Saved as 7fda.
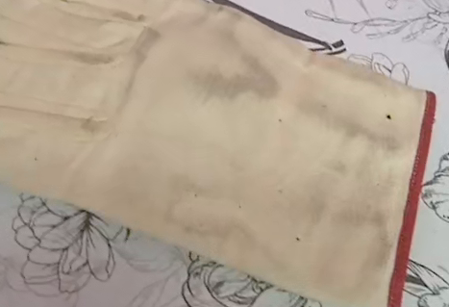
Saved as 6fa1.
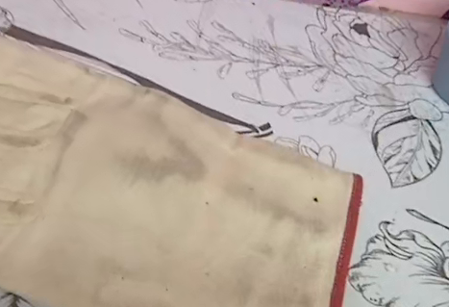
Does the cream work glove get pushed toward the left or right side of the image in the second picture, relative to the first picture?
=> left
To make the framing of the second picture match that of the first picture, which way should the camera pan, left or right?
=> left
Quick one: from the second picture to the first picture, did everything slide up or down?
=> up
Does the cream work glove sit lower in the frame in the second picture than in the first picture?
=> yes
